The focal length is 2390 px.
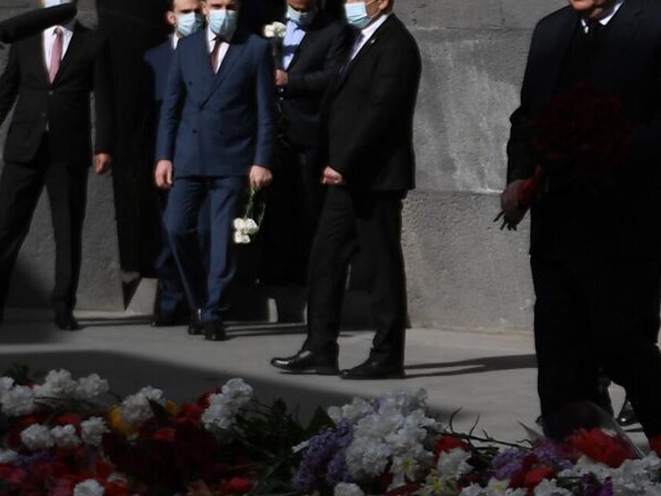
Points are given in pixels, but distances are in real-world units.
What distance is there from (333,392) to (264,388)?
294mm

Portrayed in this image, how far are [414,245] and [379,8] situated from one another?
8.39 feet

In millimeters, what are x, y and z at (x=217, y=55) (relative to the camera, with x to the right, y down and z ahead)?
(-599, -1019, 12612)

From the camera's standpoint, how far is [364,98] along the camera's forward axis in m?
10.9

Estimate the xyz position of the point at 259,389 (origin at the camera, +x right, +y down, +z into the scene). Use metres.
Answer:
(-0.30, 0.59, 10.00)

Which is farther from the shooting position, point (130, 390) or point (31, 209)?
point (31, 209)

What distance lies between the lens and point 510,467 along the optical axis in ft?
14.2

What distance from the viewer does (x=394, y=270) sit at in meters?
10.9

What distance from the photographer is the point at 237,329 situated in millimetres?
13060

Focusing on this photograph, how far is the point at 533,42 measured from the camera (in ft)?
25.5

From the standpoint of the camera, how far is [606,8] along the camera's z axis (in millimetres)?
7688

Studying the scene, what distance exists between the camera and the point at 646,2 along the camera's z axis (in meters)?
7.72

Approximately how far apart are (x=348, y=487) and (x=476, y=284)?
8.86 metres

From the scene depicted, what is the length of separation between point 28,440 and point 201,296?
25.3ft

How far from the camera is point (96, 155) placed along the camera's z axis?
1291 cm

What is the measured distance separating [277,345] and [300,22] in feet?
7.13

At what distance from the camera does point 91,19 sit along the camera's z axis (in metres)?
13.6

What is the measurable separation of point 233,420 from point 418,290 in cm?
811

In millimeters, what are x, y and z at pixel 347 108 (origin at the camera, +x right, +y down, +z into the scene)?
(76, -638, 10931)
